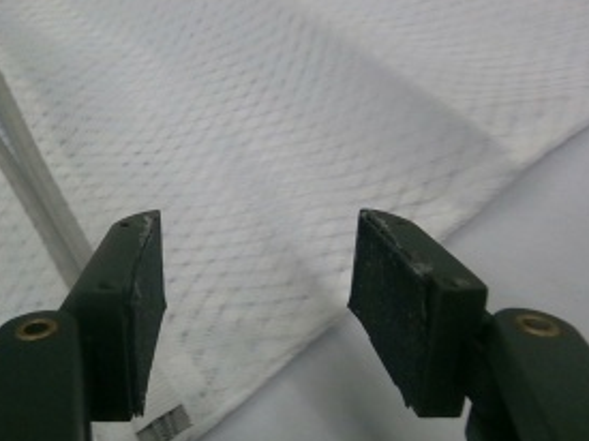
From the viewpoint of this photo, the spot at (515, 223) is 14.6 centimeters away.
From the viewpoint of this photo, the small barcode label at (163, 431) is 11.7 centimeters away.
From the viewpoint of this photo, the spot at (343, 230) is 14.8 centimeters away.
